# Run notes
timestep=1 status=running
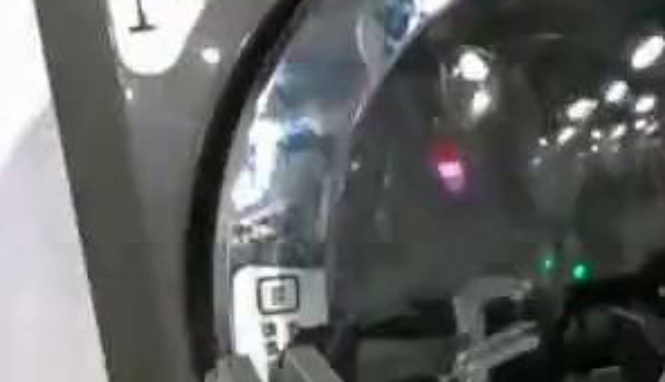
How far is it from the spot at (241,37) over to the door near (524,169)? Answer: It's about 219 millimetres.
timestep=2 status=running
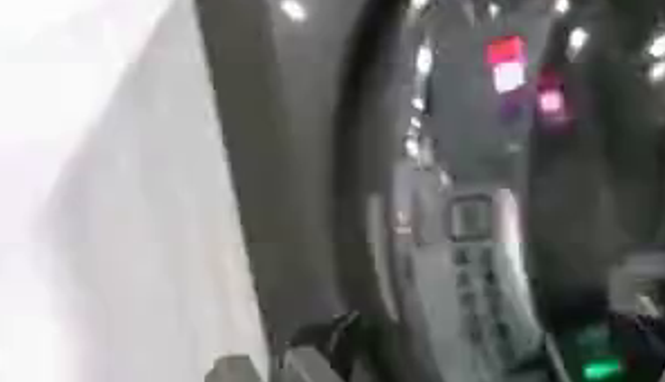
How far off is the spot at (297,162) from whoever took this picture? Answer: Approximately 458 millimetres.
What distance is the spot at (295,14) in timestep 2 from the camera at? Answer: Its depth is about 449 millimetres.
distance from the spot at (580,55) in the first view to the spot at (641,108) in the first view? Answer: Looks like 65 millimetres.
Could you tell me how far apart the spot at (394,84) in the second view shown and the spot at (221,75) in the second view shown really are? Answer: Estimated: 111 millimetres.
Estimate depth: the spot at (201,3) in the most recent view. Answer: About 474 millimetres from the camera.
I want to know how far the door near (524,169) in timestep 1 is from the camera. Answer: Depth: 531 millimetres.
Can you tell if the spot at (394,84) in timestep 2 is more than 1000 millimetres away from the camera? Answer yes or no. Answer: No.
